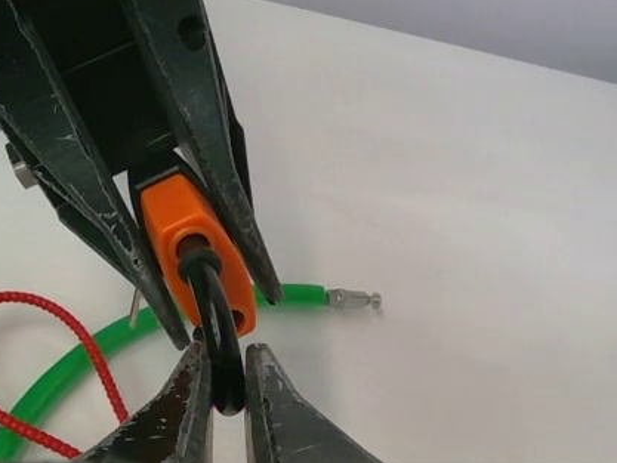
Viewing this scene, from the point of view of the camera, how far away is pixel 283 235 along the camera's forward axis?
1.326ft

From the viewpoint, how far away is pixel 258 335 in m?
0.34

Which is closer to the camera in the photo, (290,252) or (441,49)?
(290,252)

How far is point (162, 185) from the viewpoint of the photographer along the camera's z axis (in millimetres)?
176

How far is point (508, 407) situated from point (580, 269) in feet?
0.52

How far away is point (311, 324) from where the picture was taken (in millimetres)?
357

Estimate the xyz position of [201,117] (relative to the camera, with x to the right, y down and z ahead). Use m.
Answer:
(-0.031, -0.032, 0.181)

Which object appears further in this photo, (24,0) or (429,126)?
(429,126)

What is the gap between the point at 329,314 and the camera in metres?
0.37

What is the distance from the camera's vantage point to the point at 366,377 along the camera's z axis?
343 millimetres

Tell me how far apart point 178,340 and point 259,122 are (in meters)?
0.32

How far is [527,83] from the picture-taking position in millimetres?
683

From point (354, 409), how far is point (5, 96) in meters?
0.23

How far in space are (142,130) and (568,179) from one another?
0.45m

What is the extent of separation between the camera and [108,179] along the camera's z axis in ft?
0.58

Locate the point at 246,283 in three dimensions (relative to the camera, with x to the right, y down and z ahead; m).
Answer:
(-0.017, 0.014, 0.169)

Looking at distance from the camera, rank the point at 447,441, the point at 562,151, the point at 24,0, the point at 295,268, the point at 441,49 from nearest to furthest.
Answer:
the point at 24,0 < the point at 447,441 < the point at 295,268 < the point at 562,151 < the point at 441,49

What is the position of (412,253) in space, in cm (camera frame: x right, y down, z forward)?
(6.7, 1.5, 43.1)

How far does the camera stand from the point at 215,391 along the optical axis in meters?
0.13

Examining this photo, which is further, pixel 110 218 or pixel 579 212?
pixel 579 212

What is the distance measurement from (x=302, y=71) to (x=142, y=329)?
323 mm

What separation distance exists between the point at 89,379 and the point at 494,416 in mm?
216

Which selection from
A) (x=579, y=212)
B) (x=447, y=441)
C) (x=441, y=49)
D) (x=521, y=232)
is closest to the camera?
(x=447, y=441)
